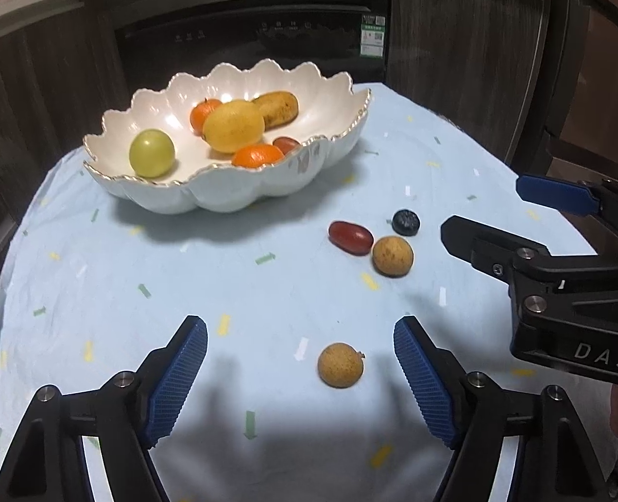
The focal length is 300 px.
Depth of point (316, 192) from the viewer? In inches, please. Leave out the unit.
10.1
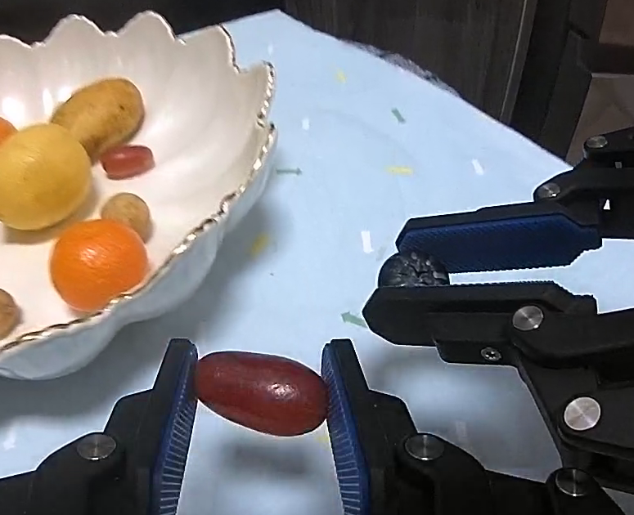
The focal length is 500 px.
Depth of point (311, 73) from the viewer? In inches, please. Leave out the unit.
14.6
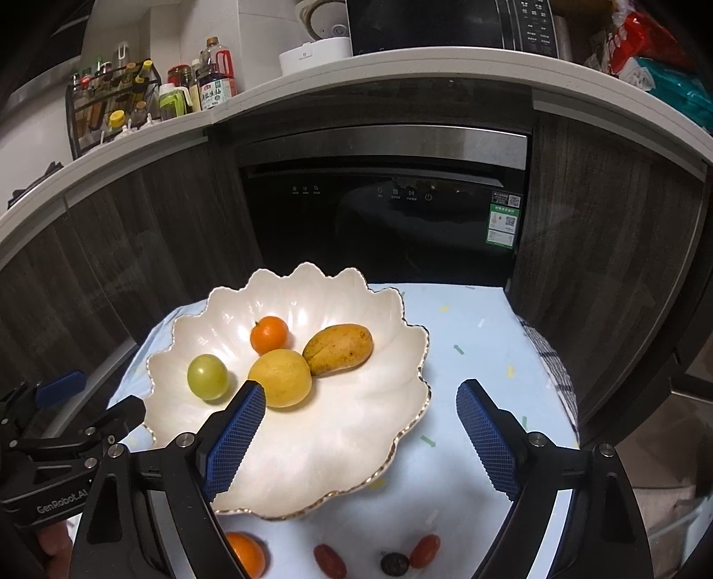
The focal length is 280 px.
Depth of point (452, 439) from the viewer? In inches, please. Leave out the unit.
8.4
